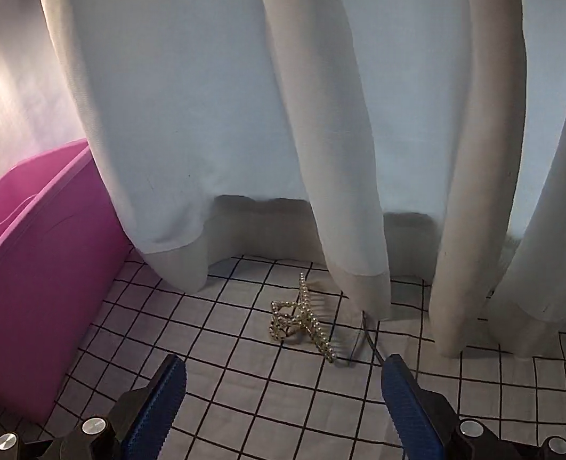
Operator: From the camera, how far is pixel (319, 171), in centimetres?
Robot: It's roughly 25.4 centimetres from the lens.
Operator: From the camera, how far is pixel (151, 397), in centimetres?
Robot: It's roughly 7.9 centimetres from the lens.
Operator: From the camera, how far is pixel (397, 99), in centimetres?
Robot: It's roughly 26.5 centimetres from the lens.
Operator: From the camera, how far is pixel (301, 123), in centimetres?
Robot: It's roughly 23.8 centimetres from the lens.
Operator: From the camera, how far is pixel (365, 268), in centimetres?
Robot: It's roughly 28.8 centimetres from the lens.
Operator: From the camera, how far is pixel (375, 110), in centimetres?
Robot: It's roughly 27.5 centimetres from the lens.
